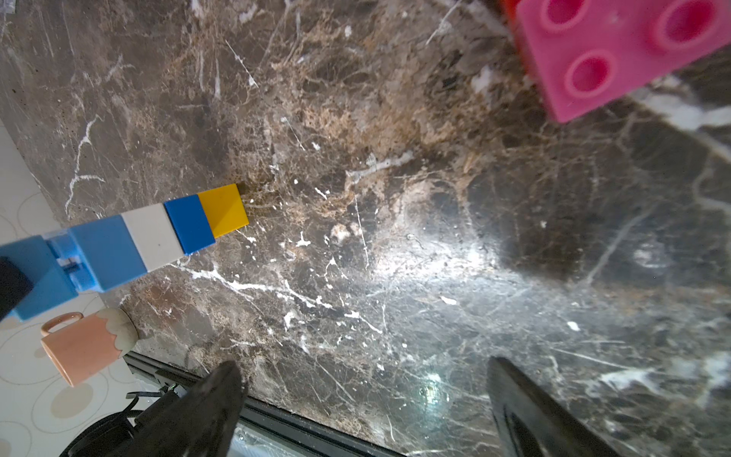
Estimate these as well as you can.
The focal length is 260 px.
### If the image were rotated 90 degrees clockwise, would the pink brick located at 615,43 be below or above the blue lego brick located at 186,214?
below

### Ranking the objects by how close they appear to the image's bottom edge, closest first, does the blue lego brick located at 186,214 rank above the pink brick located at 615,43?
yes

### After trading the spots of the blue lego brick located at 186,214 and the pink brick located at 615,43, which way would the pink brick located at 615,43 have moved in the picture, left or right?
left

